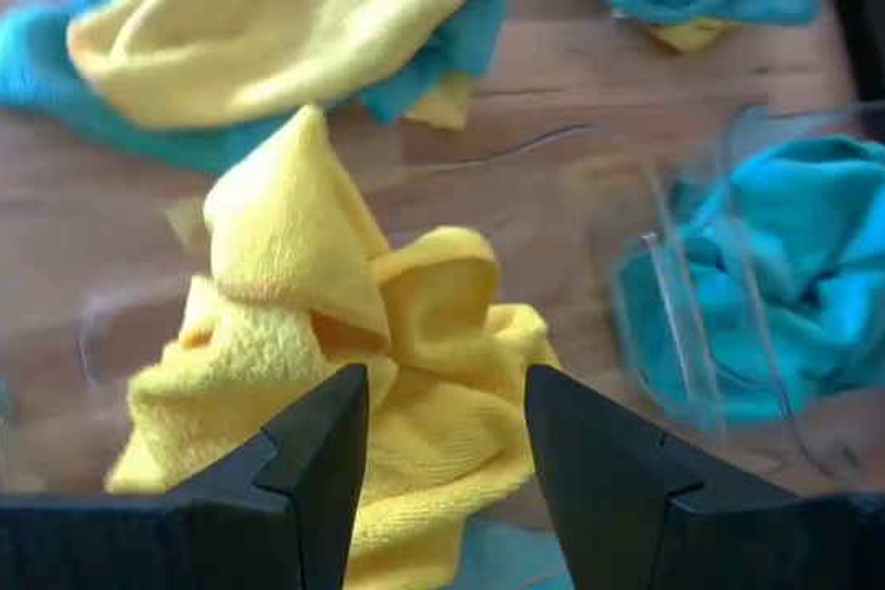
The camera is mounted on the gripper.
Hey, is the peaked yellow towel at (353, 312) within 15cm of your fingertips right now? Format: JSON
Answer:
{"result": true}
